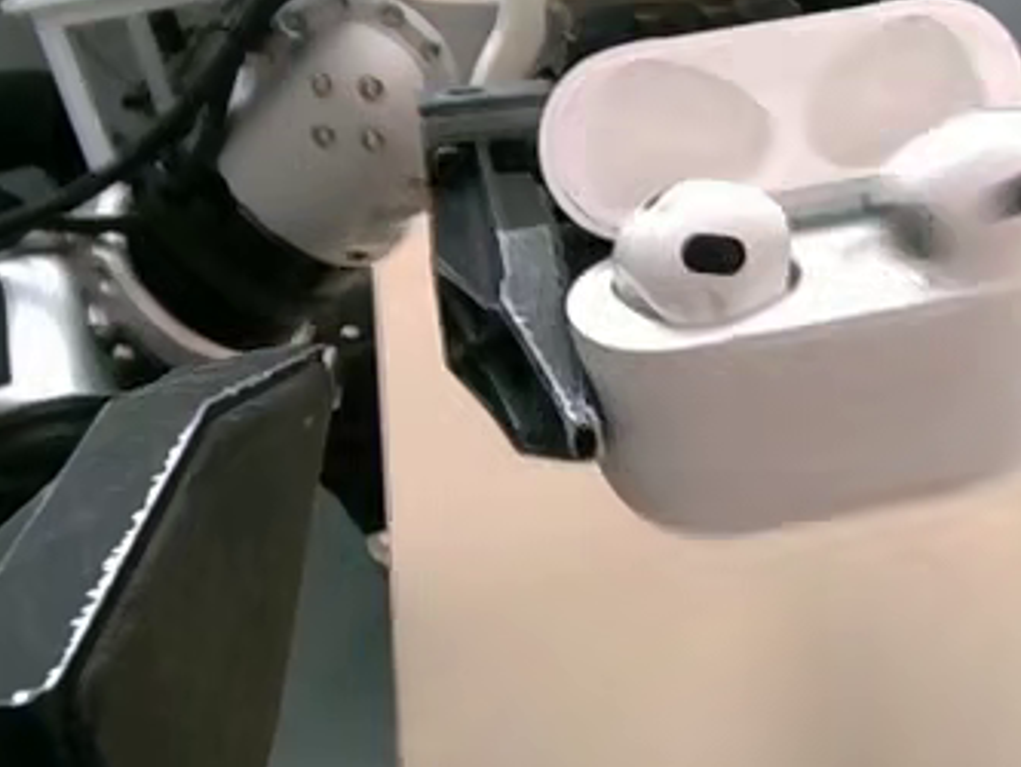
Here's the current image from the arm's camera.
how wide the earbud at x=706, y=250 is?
17 millimetres
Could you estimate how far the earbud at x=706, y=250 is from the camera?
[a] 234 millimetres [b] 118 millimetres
[b] 118 millimetres
